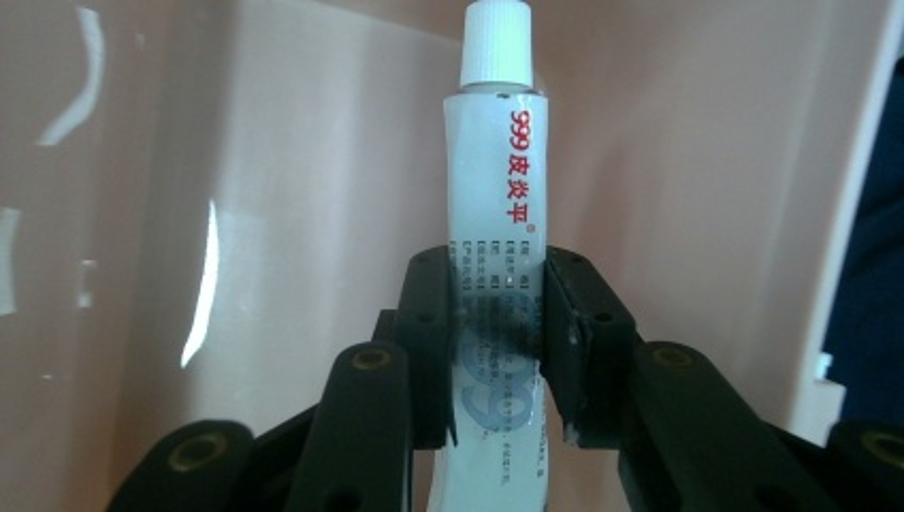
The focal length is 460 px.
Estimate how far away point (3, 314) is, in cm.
15.2
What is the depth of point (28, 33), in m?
0.147
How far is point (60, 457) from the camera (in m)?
0.164
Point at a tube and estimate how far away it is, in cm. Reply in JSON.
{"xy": [495, 161], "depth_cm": 9.5}
